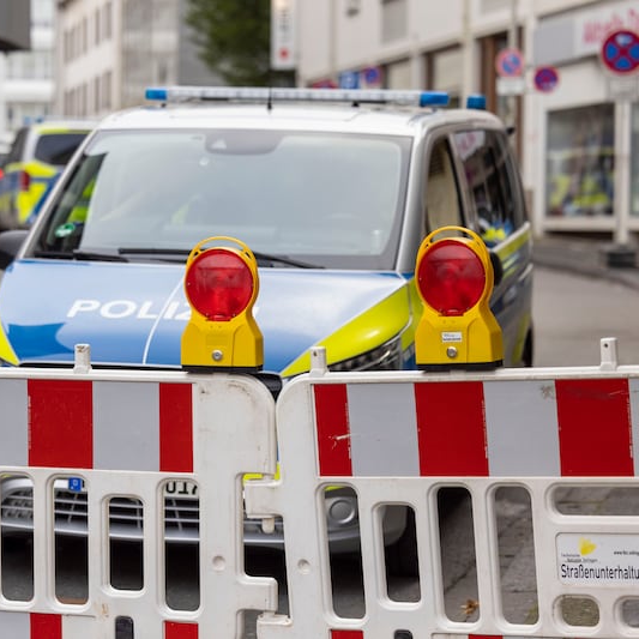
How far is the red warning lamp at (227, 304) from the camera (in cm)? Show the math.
Edge pixels: (225, 236), (219, 371)
Actual size: about 34.0 cm
Size in pixels = sqrt((225 - 219)^2 + (371 - 236)^2) = 135 px
Focal length: about 1720 px
Depth = focal length * actual size / size in pixels = 1720 * 34.0 / 135 = 433.2 cm
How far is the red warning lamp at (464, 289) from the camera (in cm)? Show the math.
Edge pixels: (457, 225), (457, 370)
Actual size: about 35.6 cm
Size in pixels = 370 - 225 = 145 px
Depth = focal length * actual size / size in pixels = 1720 * 35.6 / 145 = 422.3 cm
